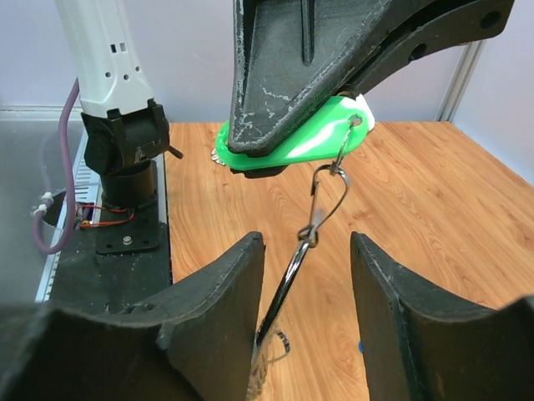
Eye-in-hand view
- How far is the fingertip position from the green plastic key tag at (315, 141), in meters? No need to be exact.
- It measures 0.06 m.
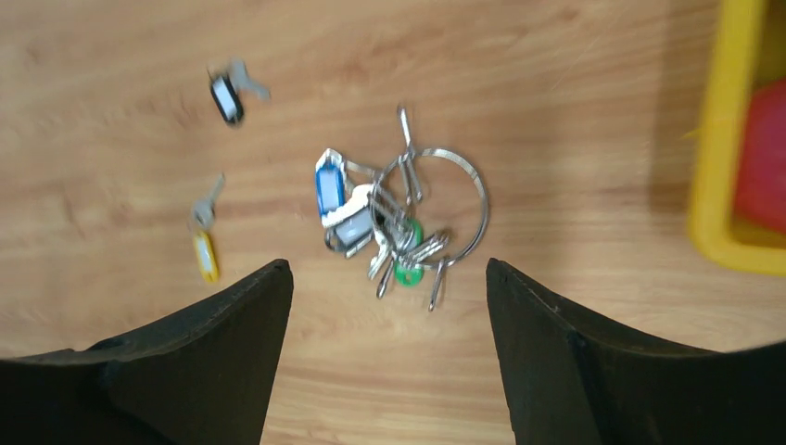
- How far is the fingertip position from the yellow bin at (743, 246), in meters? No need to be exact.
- It measures 0.16 m.
